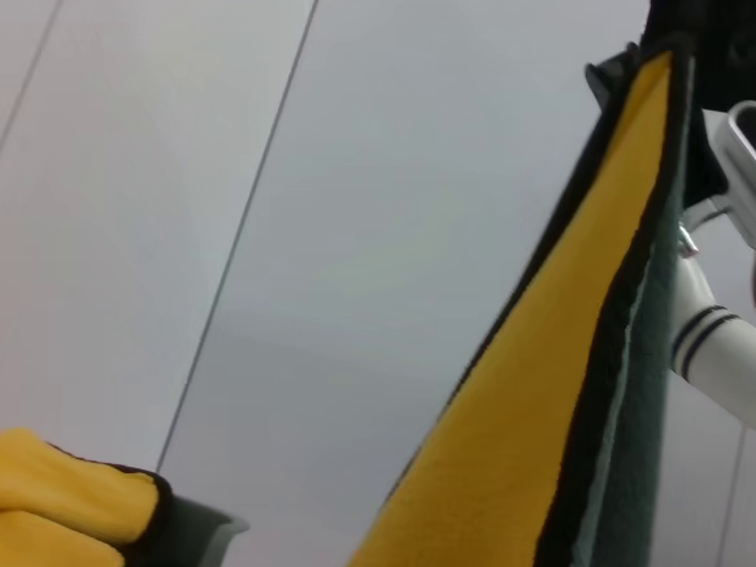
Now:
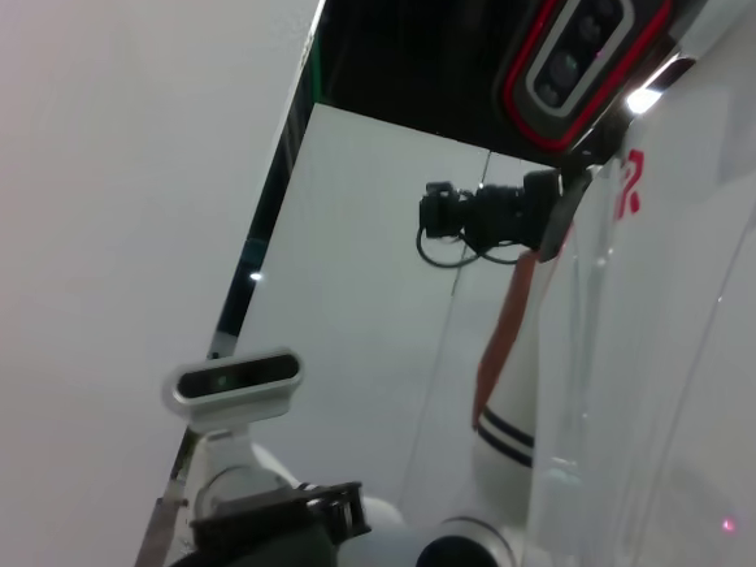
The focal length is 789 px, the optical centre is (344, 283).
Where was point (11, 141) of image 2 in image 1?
[350, 141]
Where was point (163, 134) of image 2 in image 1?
[498, 124]
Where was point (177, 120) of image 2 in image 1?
[512, 108]
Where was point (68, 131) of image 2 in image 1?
[404, 129]
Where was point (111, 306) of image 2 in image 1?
[456, 304]
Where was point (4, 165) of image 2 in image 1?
[345, 166]
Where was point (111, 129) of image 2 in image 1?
[445, 123]
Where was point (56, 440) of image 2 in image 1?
[412, 443]
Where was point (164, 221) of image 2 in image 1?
[505, 215]
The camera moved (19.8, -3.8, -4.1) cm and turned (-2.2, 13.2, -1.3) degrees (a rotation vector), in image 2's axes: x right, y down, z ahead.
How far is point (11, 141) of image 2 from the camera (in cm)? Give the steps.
In image 1: (350, 141)
Lens distortion: small
Without the rotation = (350, 141) rotated by (2.2, -13.2, 1.3) degrees = (168, 103)
Shift in x = 168 − 11 = 157 px
Pixels from centre = 168 − 344 = -176 px
Depth = (focal length × move right − pixels from centre × move ahead) ÷ shift = (789 × 19.8 − (-176) × (-4.1)) ÷ 157 = (15622.2 − 721.6) ÷ 157 = 14900.6 ÷ 157 = 94.9 cm
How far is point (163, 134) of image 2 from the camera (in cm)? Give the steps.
In image 1: (498, 124)
Lens distortion: small
Without the rotation = (498, 124) rotated by (2.2, -13.2, 1.3) degrees = (319, 97)
Shift in x = 319 − 163 = 156 px
Pixels from centre = 319 − 344 = -25 px
Depth = (focal length × move right − pixels from centre × move ahead) ÷ shift = (789 × 19.8 − (-25) × (-4.1)) ÷ 156 = (15622.2 − 102.5) ÷ 156 = 15519.7 ÷ 156 = 99.5 cm
